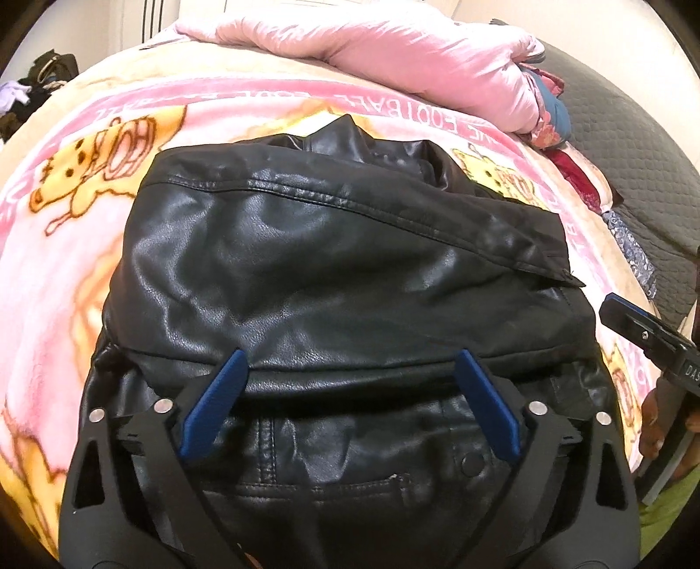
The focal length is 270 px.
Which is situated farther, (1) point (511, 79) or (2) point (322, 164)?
(1) point (511, 79)

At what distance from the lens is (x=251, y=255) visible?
134 millimetres

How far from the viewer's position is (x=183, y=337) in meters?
0.11

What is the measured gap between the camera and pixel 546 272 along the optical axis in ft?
0.65

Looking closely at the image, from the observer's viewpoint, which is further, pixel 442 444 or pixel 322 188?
pixel 322 188

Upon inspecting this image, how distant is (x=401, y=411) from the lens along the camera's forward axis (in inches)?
5.65

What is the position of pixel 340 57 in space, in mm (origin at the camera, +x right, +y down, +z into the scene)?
(-26, -606, 557)

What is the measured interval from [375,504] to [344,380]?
0.07 m

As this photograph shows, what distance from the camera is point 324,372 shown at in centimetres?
12.0

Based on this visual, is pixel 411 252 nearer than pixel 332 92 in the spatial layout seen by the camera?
Yes

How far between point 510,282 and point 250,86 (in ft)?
1.49

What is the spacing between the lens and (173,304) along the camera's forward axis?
0.365 feet

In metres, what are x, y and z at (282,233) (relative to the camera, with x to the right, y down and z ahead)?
(-0.037, -0.024, 0.143)

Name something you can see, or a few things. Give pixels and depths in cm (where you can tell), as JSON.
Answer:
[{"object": "pink cartoon blanket", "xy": [57, 272]}, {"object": "grey quilted headboard", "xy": [613, 131]}, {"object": "black leather jacket", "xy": [332, 272], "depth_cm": 14.8}]

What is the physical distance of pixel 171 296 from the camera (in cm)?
11.3

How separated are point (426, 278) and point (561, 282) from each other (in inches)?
6.14

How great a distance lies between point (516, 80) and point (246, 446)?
3.085ft

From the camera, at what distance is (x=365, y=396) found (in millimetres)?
129
